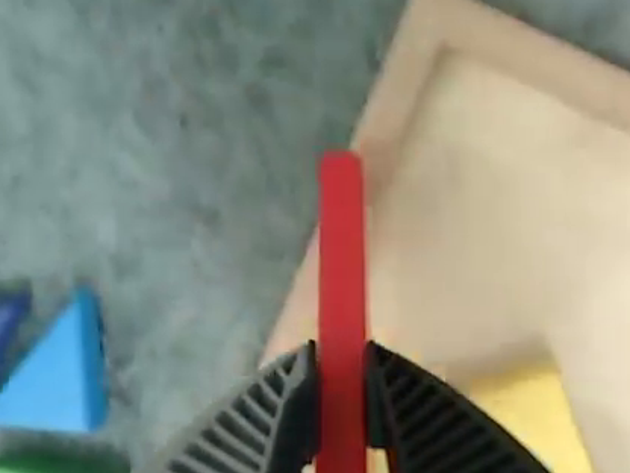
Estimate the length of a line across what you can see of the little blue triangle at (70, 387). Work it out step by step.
Real size: about 2.4 cm
Edge pixels: (28, 352), (103, 416)
Apparent size = sqrt((103 - 28)^2 + (416 - 352)^2) = 99 px
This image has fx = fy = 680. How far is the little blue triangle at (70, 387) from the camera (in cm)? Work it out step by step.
Depth = focal length * real size / apparent size = 680 * 2.4 / 99 = 16.5 cm
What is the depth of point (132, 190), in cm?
16.6
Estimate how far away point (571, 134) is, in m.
0.151
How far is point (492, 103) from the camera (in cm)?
15.1
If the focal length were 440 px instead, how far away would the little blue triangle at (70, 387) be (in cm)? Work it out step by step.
Depth = focal length * real size / apparent size = 440 * 2.4 / 99 = 10.7 cm
